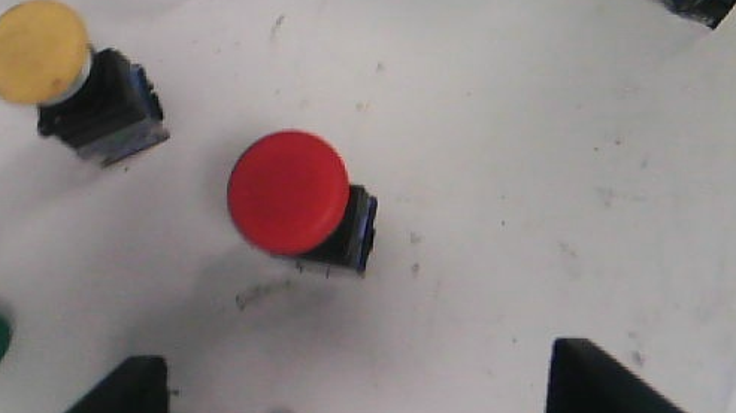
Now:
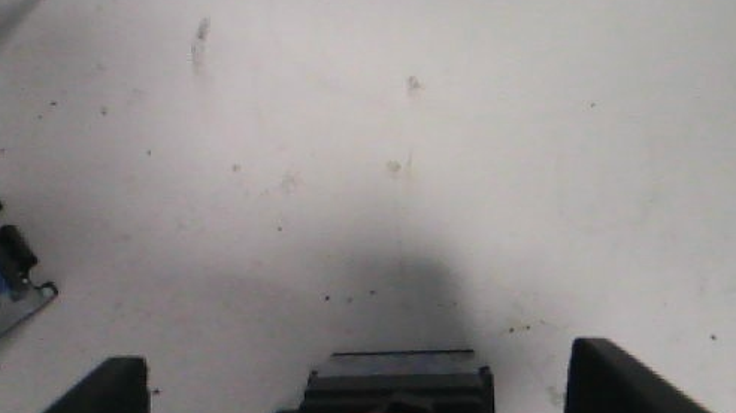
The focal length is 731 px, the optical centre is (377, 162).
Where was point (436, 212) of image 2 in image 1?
[375, 133]
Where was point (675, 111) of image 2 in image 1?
[511, 105]
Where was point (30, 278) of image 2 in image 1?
[160, 122]
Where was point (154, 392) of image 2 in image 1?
[205, 194]
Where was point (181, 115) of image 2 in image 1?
[256, 59]
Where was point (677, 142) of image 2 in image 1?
[508, 120]
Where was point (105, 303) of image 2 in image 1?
[193, 144]
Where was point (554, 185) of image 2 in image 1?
[440, 131]
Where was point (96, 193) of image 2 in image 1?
[203, 89]
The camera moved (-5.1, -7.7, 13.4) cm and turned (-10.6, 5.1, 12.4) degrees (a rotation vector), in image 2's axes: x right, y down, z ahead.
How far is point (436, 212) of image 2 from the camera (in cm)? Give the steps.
Same point in image 1: (375, 133)
Lens distortion: small
Without the rotation = (375, 133) rotated by (10.6, -5.1, -12.4) degrees = (288, 4)
Parallax in y = 4 - 212 = -208 px
Pixels from centre = 4 - 162 = -158 px
Depth = (focal length · move down - pixels from centre · move ahead) / parallax = (731 · (-7.7) - (-158) · 13.4) / (-208) = (-5628.7 - (-2117.2)) / (-208) = -3511.5 / (-208) = 16.9 cm
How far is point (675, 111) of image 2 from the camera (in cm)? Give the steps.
Same point in image 1: (511, 105)
Lens distortion: small
Without the rotation = (511, 105) rotated by (10.6, -5.1, -12.4) degrees = (418, -54)
Parallax in x = 418 - 675 = -257 px
Pixels from centre = 418 - 377 = 41 px
Depth = (focal length · move right - pixels from centre · move ahead) / parallax = (731 · (-5.1) - 41 · 13.4) / (-257) = (-3728.1 - 549.4) / (-257) = -4277.5 / (-257) = 16.6 cm
